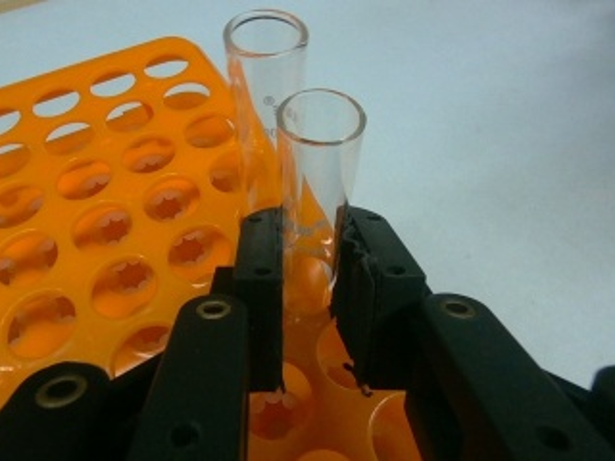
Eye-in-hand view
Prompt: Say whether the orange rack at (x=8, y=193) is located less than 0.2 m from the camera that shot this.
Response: yes

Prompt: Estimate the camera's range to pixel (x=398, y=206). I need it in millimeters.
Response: 192 mm

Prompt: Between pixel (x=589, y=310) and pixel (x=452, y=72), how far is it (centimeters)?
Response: 14.9 cm

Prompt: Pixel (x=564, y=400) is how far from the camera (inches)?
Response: 2.2 in

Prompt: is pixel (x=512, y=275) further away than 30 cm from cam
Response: no

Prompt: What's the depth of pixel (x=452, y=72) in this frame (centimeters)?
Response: 24.9 cm

